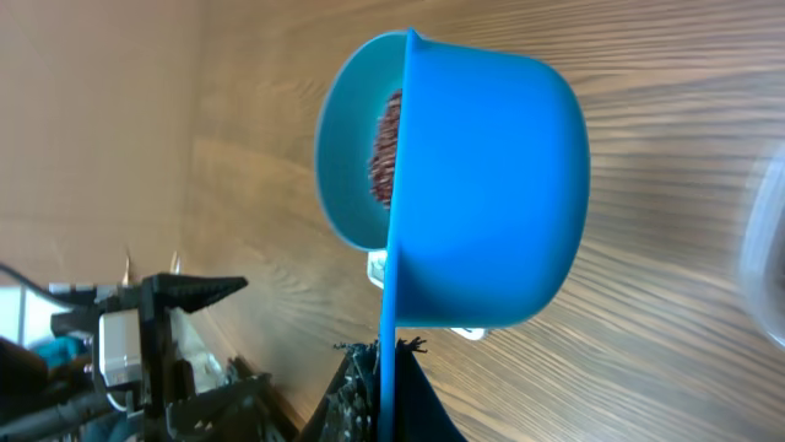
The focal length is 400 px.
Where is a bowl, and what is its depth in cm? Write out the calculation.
Pixel: (369, 79)
Opposite edges: (346, 240), (365, 45)
Size in the image = √((365 - 346)² + (240 - 45)²) = 196 px
Actual size ≈ 16.0 cm
Distance = focal length · actual size / size in the image = 400 · 16.0 / 196 = 32.7 cm
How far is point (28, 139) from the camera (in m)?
0.78
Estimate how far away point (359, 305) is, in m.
0.47
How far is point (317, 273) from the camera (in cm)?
54.0
